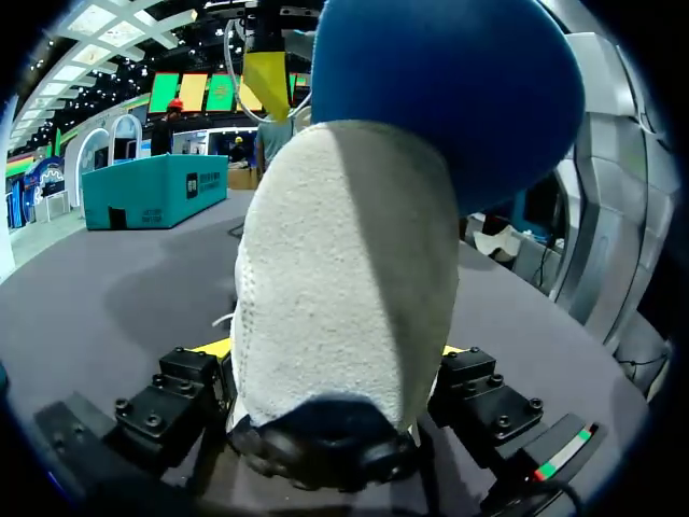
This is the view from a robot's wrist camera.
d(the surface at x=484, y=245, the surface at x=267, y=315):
2.383 metres
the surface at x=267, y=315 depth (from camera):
0.047 metres
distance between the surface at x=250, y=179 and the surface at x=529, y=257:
3.401 metres
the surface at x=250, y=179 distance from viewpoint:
3.098 metres
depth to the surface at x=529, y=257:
0.834 metres
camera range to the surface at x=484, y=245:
1.910 metres
